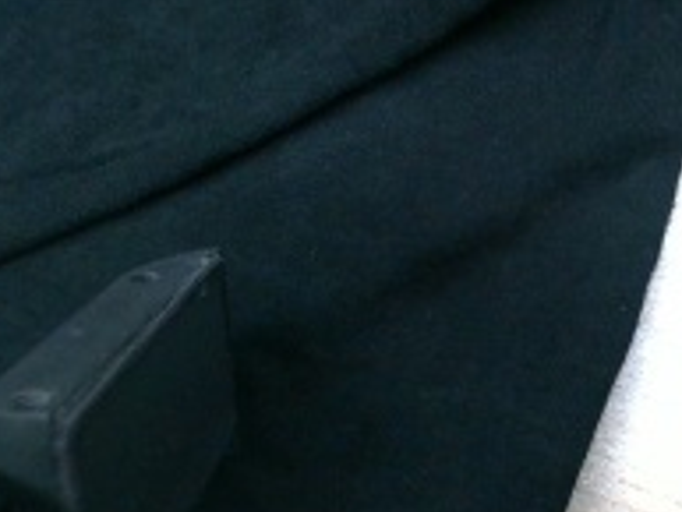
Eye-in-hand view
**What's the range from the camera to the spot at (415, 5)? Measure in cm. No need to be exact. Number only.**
13

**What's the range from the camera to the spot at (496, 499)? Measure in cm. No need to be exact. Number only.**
8

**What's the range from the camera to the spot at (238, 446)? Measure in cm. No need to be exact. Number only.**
9

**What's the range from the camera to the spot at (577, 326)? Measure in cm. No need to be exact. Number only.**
9

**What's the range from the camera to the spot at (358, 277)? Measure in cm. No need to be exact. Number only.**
9

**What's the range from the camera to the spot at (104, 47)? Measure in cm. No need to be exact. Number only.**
14

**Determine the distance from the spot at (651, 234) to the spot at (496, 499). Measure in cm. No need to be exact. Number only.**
5

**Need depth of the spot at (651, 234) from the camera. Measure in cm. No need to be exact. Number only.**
11

